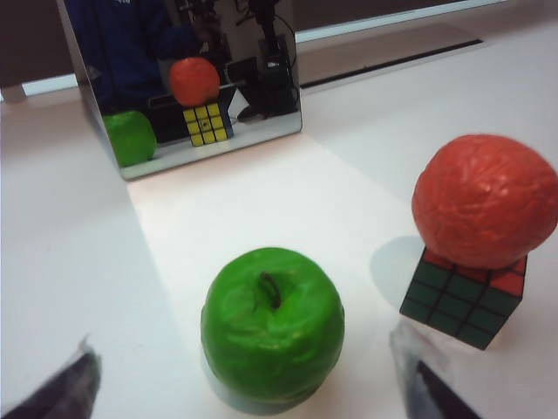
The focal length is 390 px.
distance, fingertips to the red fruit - 14.9 cm
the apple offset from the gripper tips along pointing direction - 7.7 cm
